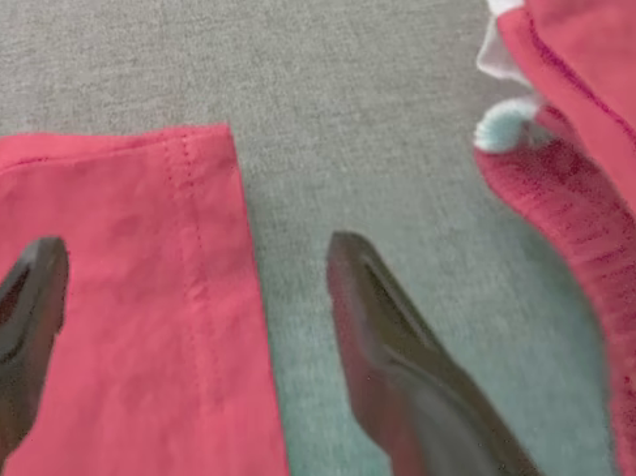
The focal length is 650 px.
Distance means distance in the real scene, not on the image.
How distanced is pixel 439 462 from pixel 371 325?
1.9cm

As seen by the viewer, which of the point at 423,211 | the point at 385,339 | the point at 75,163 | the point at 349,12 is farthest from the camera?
the point at 349,12

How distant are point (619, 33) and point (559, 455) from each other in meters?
0.088

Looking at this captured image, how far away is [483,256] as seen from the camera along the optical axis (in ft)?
0.548

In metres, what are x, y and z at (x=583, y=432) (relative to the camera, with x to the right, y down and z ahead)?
(0.053, 0.039, 0.152)

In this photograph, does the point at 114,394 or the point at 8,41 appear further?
the point at 8,41

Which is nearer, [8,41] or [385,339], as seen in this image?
[385,339]

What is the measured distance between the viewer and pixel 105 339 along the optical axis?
15.0 centimetres

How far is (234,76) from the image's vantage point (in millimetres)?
190

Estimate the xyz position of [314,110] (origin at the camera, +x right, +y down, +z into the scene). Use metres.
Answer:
(-0.001, -0.037, 0.185)

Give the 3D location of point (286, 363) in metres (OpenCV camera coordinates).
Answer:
(-0.008, 0.028, 0.154)

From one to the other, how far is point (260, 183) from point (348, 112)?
3.4 cm

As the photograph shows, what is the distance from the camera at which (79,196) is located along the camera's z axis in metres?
0.147

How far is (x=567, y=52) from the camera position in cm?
13.7

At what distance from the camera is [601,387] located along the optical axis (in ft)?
0.511

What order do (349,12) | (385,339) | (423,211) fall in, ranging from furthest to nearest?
(349,12)
(423,211)
(385,339)

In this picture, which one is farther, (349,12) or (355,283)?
(349,12)

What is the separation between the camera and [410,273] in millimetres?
165

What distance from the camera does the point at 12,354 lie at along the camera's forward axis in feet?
0.251

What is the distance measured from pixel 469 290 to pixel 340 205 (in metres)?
0.036

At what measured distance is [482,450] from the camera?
73 mm

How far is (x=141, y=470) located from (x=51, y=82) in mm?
118

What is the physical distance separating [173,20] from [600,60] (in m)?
0.127
